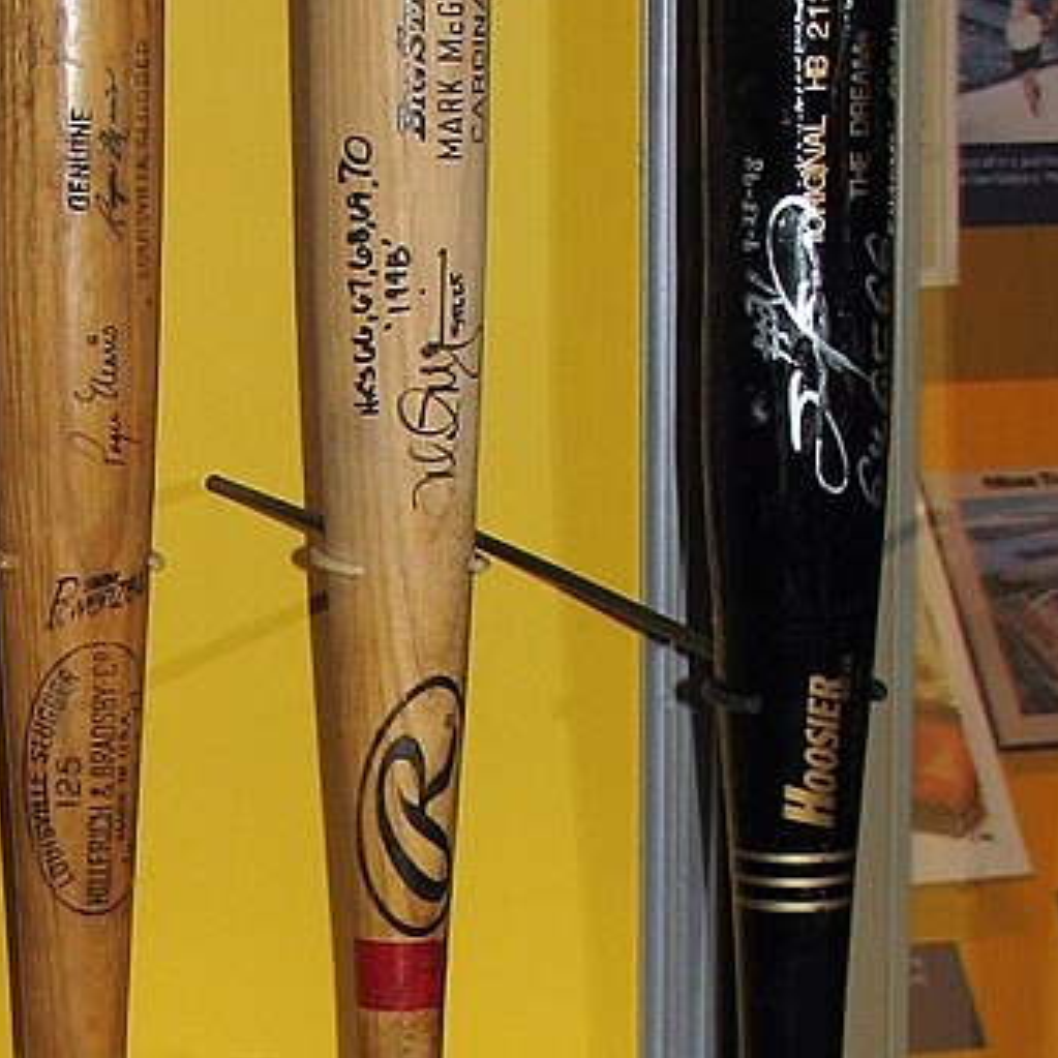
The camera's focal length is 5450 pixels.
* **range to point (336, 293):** 1897 mm
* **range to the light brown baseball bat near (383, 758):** 1927 mm
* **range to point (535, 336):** 2110 mm
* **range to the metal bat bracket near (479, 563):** 1942 mm
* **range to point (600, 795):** 2154 mm
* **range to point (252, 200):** 2052 mm
